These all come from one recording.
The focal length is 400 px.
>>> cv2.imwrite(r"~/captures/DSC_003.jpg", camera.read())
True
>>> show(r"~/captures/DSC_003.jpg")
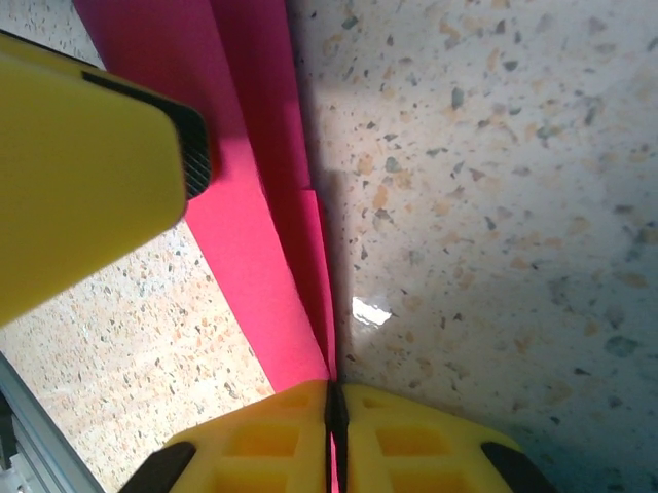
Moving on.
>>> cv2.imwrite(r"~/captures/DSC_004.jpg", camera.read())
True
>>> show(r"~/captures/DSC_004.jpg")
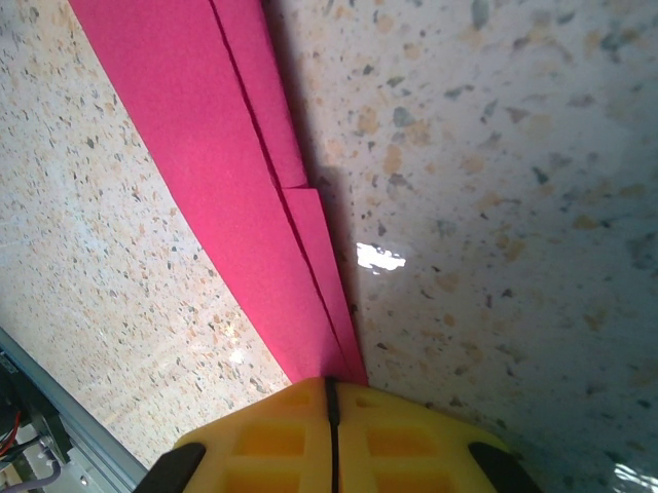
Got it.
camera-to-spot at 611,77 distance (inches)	1.7
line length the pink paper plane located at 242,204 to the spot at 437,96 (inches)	1.9
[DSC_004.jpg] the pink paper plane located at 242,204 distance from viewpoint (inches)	3.4
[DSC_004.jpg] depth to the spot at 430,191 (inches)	2.4
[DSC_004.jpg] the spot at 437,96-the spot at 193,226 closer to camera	spot at 437,96
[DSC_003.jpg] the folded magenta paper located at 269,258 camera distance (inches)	3.6
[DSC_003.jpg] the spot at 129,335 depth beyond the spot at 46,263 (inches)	4.8
